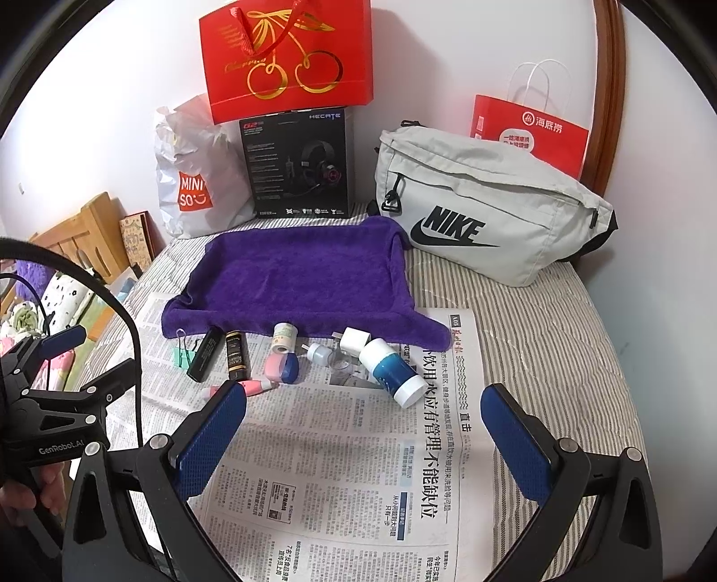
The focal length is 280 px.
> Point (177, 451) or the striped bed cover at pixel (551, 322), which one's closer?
In this photo, of the striped bed cover at pixel (551, 322) and point (177, 451), the one closer to the camera is point (177, 451).
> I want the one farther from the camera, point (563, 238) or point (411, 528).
In this photo, of point (563, 238) and point (411, 528), the more distant one is point (563, 238).
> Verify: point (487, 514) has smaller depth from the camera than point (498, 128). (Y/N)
Y.
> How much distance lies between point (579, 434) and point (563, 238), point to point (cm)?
From point (579, 434) to point (563, 238) it is 27.6 cm.
